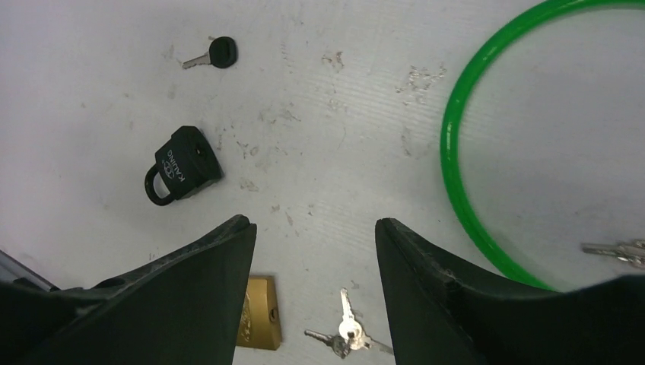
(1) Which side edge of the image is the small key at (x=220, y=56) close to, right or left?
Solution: left
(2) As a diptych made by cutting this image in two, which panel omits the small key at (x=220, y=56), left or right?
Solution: right
